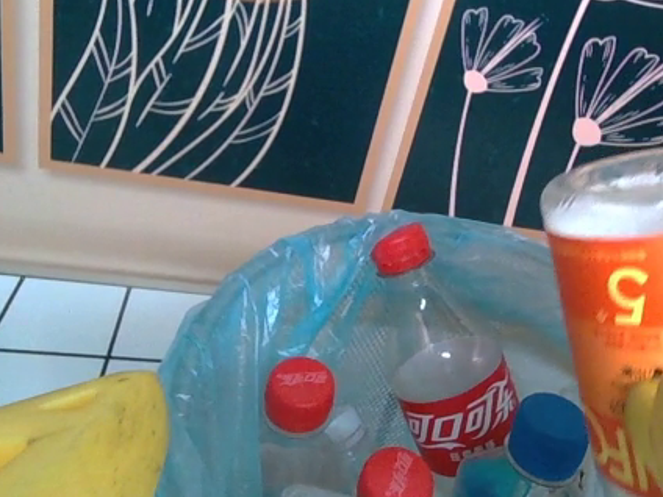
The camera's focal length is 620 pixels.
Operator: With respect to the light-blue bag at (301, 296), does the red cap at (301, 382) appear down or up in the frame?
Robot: down
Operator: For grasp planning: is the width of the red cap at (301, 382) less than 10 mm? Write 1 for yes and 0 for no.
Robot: 0
